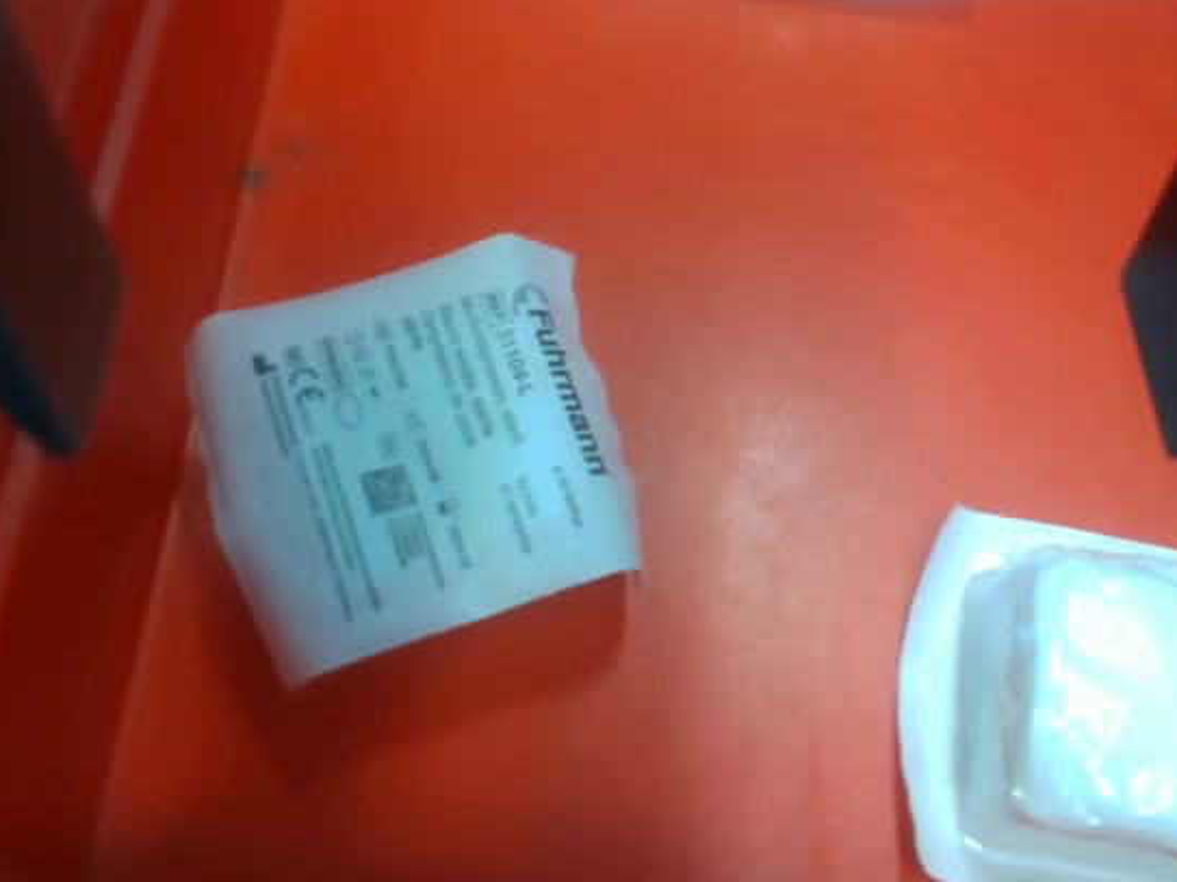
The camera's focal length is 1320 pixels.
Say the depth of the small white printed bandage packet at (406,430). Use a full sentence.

Looking through the camera, the small white printed bandage packet at (406,430) is about 0.237 m away.

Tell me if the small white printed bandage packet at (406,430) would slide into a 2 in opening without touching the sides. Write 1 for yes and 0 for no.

0

